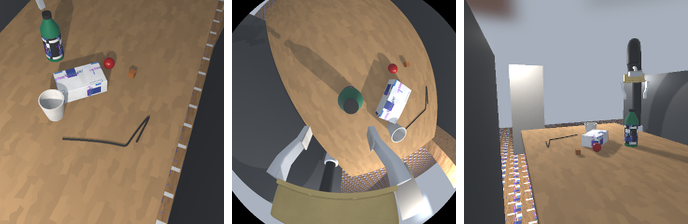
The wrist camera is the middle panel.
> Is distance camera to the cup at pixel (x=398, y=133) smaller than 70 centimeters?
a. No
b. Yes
b
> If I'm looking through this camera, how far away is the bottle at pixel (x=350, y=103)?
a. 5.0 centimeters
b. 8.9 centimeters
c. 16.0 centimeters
c
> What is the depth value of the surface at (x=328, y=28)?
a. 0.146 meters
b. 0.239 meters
b
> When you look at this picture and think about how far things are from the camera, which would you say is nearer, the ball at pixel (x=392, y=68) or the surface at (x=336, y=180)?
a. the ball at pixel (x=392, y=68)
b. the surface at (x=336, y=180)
a
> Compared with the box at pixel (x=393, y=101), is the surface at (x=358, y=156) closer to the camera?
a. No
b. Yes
a
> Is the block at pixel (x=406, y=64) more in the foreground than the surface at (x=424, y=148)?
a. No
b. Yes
b
